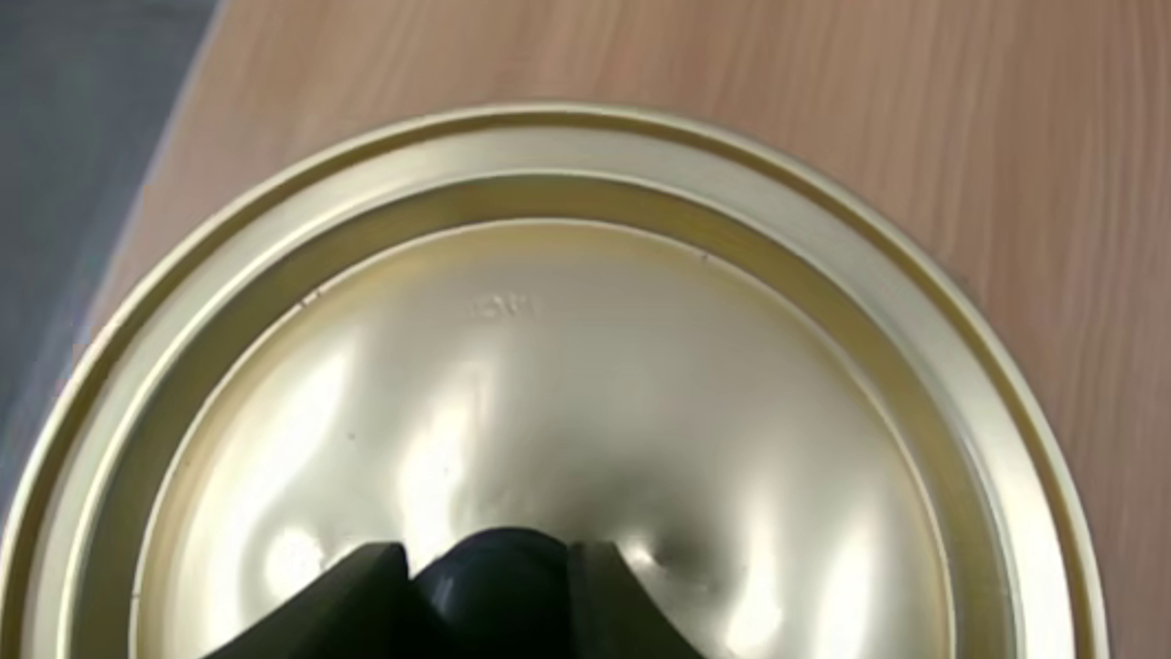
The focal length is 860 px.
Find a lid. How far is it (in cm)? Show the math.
Position in the image: (570, 322)
Edges: (65, 394), (1085, 536)
Apparent size = sqrt((1085 - 65)**2 + (536 - 394)**2) = 1030 px
True size ~ 17.2 cm
Distance from the camera = focal length * true size / apparent size = 860 * 17.2 / 1030 = 14.4 cm
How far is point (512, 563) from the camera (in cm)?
11.9
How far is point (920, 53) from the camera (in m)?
0.283
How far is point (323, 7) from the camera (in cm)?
34.2
